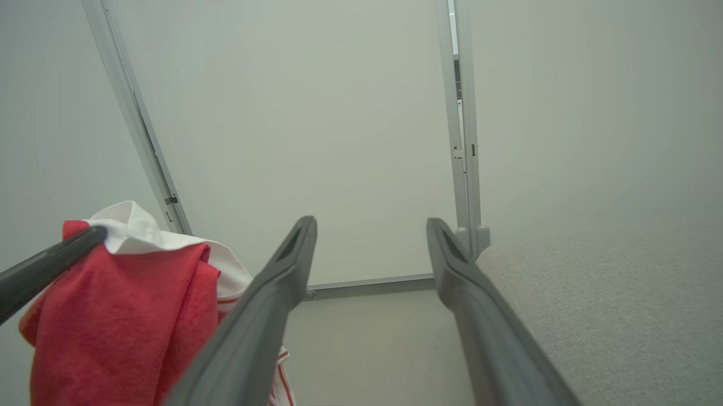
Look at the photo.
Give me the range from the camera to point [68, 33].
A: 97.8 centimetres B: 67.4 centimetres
B
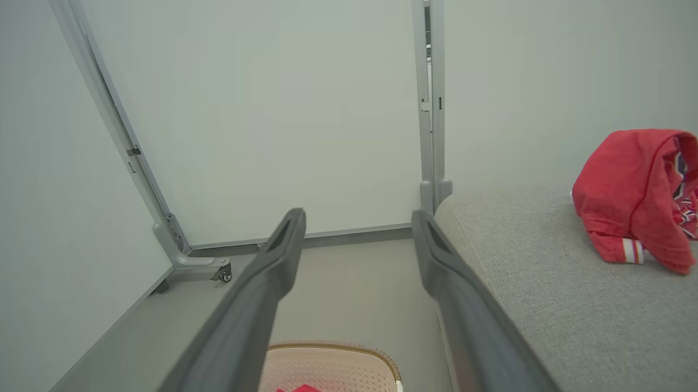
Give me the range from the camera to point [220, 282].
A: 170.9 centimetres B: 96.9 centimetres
B
